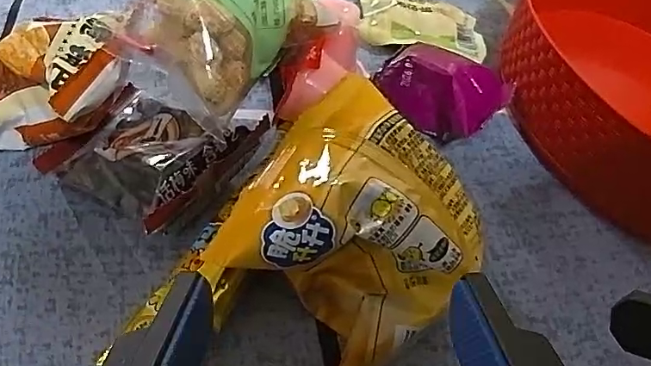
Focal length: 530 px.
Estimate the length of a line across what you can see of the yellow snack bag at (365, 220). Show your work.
True size ≈ 7.1 cm
Edges: (300, 296), (432, 144)
Size in pixels = √((432 − 300)² + (296 − 144)²) = 201 px
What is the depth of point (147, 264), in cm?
19.3
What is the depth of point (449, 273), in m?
0.158
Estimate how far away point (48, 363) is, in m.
0.159
